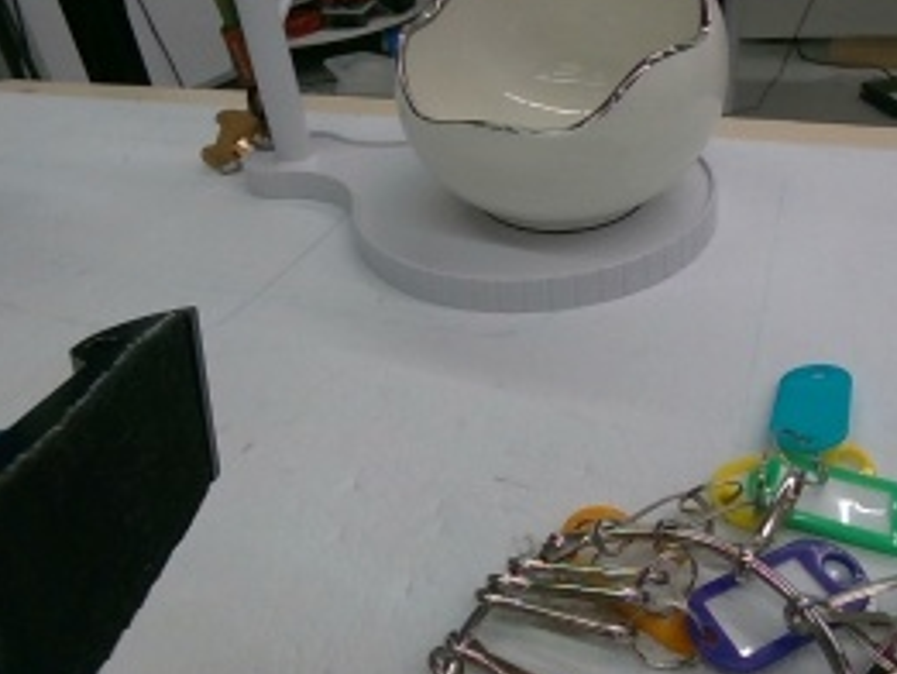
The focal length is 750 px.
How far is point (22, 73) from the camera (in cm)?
128.0
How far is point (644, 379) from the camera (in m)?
0.254
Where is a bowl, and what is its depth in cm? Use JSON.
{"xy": [561, 56], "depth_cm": 34.6}
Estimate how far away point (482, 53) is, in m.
0.343
